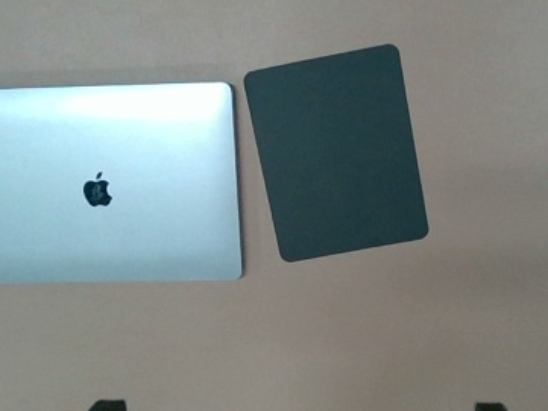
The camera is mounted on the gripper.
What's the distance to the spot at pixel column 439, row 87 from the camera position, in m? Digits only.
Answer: 0.596
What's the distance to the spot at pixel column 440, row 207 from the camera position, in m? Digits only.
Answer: 0.617
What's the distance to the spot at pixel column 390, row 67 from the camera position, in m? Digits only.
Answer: 0.598
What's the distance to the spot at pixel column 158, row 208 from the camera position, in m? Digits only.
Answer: 0.646
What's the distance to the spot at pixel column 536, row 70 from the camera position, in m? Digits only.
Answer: 0.581
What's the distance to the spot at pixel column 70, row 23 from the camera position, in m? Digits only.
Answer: 0.632
